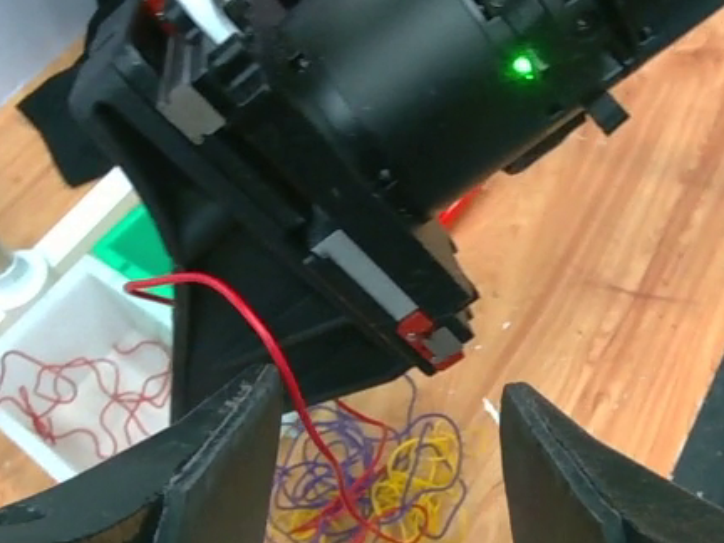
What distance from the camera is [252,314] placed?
17.9 cm

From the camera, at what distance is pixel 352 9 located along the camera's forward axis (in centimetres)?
14.0

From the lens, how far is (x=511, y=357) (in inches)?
19.40

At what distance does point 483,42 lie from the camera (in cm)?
13.5

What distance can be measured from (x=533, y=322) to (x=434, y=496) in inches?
5.59

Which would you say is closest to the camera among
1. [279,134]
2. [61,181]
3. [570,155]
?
[279,134]

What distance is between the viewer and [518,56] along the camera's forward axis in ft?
0.447

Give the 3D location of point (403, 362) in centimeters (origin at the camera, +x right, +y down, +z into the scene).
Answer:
(1.1, 2.3, 18.2)

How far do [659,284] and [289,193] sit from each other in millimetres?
422

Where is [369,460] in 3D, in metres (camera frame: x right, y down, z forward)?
(0.005, 0.123, 0.468)

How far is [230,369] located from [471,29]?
106 mm

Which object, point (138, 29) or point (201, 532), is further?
point (138, 29)

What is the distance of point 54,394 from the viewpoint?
0.524 metres

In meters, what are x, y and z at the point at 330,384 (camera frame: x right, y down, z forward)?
(-0.008, 0.030, 0.194)

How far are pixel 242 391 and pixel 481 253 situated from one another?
1.422 ft

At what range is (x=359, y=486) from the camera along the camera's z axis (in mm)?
458

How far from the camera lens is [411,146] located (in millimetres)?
144

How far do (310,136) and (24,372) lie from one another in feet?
1.426

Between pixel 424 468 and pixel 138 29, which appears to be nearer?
pixel 138 29

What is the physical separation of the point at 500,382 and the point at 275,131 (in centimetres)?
38.4

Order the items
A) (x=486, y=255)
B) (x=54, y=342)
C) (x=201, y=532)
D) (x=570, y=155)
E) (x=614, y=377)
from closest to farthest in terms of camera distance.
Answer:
(x=201, y=532) → (x=614, y=377) → (x=54, y=342) → (x=486, y=255) → (x=570, y=155)

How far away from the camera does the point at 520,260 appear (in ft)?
1.758

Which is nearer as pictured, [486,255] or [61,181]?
[486,255]
